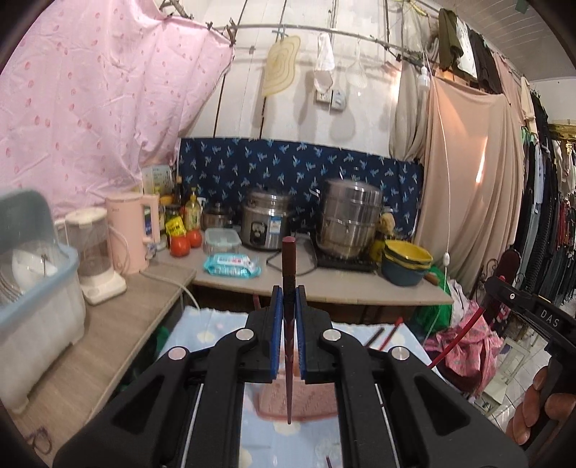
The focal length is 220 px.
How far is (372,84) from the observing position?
1116 mm

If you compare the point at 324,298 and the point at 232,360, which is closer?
the point at 232,360

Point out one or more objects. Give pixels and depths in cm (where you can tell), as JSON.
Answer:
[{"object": "pink basket", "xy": [313, 400], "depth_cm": 28.4}, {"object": "spotted tablecloth", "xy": [202, 331], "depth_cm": 48.4}, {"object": "dark red chopstick", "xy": [288, 273]}]

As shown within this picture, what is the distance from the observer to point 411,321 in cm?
93.3

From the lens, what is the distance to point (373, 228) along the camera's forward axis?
3.018 feet

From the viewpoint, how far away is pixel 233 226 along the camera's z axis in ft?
3.862

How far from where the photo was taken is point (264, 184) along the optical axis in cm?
120.0

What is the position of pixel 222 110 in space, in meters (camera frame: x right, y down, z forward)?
(-0.402, -0.750, 1.161)

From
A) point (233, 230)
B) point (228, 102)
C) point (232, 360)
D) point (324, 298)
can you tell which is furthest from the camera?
point (228, 102)

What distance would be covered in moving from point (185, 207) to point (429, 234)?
1364 mm

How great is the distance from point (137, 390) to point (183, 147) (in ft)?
4.425

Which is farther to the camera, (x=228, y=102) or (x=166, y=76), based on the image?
(x=228, y=102)

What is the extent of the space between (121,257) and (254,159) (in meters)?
0.844

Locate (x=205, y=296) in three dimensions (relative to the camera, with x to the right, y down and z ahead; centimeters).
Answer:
(-33.6, 25.2, 82.6)

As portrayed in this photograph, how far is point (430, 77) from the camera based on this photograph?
0.853m

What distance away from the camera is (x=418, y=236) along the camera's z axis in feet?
3.717

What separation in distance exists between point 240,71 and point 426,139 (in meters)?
1.194

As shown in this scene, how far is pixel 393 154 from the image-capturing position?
122.6cm
